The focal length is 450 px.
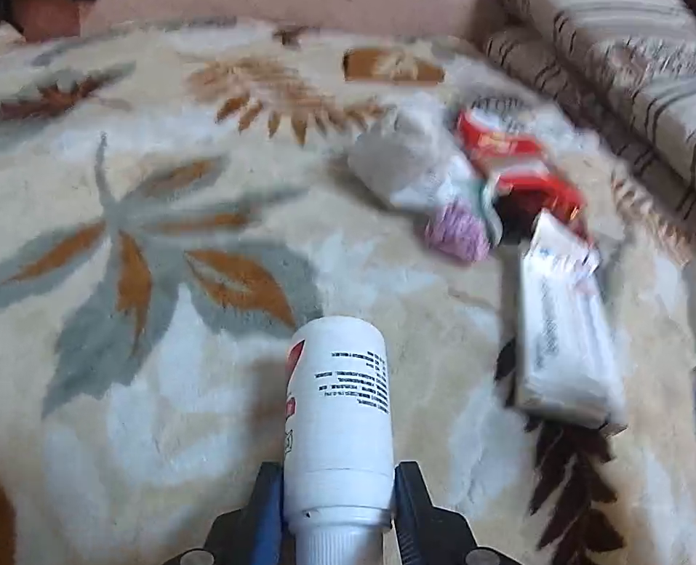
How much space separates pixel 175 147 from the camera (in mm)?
227

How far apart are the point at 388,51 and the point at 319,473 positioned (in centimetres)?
49.4

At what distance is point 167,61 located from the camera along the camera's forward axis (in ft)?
1.040

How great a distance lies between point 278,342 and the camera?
0.161 meters

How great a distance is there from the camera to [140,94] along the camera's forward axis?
0.266 metres

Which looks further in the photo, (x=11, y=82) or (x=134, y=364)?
(x=11, y=82)

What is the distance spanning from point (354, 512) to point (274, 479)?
0.023 meters

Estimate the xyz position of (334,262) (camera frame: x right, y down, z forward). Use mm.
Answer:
(-6, -9, 200)

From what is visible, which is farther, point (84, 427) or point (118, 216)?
point (118, 216)

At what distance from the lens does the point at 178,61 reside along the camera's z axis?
0.320m

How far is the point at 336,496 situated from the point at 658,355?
235mm

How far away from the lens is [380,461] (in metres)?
0.104

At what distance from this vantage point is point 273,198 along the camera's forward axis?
22.1 cm

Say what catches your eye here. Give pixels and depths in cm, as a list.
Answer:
- white packet [561,342]: 18.4 cm
- white spray bottle [339,399]: 11.2 cm
- crumpled white wad [402,167]: 22.6 cm
- red wrapper [511,157]: 26.1 cm

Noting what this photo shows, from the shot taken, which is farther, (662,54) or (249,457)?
(662,54)

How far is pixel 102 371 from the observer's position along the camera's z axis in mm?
132

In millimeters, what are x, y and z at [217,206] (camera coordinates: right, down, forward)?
(-61, -37, 204)

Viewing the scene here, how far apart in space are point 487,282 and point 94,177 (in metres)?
0.206
